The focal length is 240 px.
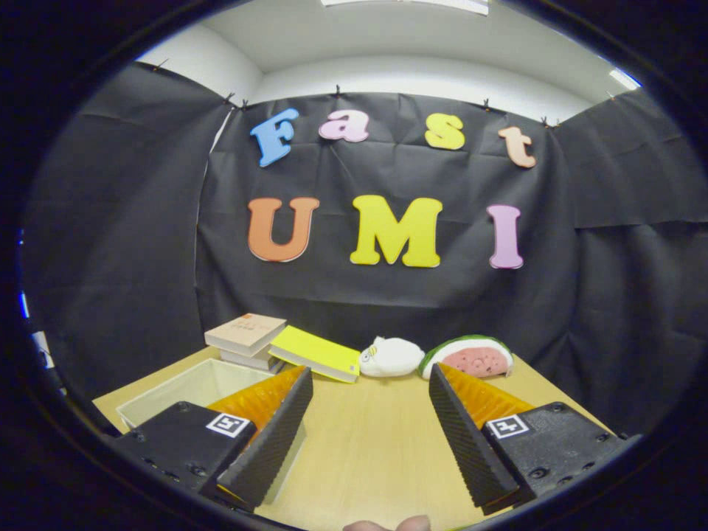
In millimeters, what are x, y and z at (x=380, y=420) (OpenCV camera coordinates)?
(47, 381, 403)

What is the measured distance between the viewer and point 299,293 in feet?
3.155

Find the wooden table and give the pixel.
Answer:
(376, 450)

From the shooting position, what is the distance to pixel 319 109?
99.2 centimetres

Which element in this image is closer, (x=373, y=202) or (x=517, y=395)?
(x=517, y=395)

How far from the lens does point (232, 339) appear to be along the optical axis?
54.7 centimetres

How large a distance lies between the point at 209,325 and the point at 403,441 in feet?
3.497

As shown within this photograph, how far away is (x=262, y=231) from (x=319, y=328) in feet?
1.758

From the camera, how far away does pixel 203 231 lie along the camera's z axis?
97.8cm

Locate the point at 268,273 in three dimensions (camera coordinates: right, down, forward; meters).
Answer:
(-0.372, 0.040, 0.981)

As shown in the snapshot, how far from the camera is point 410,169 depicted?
0.925 meters

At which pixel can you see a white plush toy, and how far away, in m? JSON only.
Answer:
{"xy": [391, 356], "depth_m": 0.610}

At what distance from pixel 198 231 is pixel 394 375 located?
1.116m

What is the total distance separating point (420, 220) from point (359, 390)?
74.2 cm

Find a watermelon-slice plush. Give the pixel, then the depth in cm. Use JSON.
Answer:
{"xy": [470, 358], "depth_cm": 56.5}

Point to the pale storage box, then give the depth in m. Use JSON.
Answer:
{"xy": [194, 387], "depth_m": 0.303}

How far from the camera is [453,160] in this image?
0.895 m

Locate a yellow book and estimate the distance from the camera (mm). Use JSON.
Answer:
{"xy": [317, 354], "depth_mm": 620}

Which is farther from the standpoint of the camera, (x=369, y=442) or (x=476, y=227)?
(x=476, y=227)

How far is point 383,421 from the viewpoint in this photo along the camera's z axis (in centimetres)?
40.1

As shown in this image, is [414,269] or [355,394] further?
[414,269]

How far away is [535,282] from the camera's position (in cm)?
83.1
